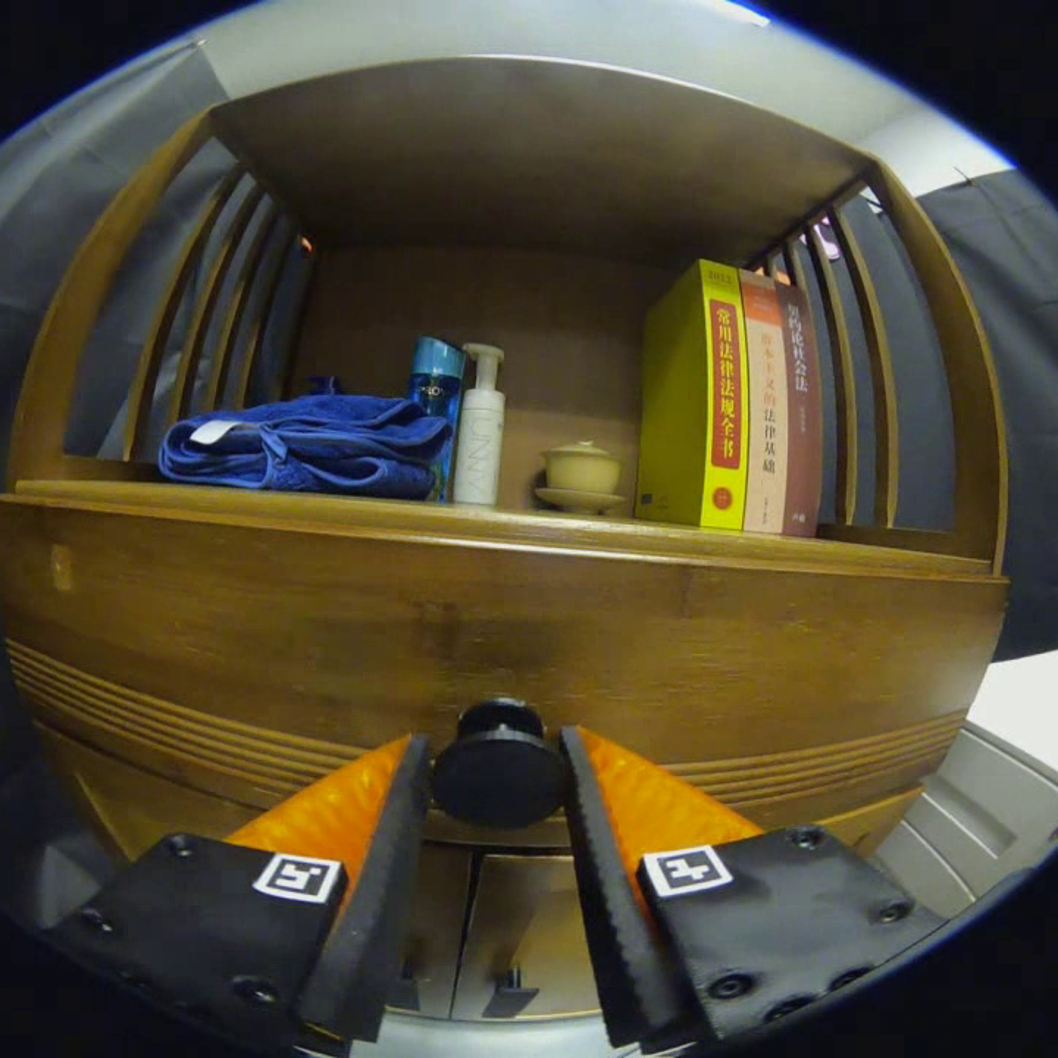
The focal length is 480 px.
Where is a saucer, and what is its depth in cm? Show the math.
Location: (581, 501)
Endpoints: (539, 497), (613, 505)
Size in the image = sqrt((613 - 539)**2 + (505 - 497)**2) = 74 px
Actual size ~ 7.3 cm
Distance = focal length * actual size / size in the image = 480 * 7.3 / 74 = 47.4 cm
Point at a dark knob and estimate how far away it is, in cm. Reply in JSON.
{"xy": [497, 781], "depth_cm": 11.6}
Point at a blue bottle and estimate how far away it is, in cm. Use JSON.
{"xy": [438, 369], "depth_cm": 45.1}
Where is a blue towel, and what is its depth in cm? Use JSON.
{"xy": [326, 443], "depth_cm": 26.3}
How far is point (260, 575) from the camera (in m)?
0.15
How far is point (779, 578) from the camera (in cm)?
15.2
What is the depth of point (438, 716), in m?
0.15
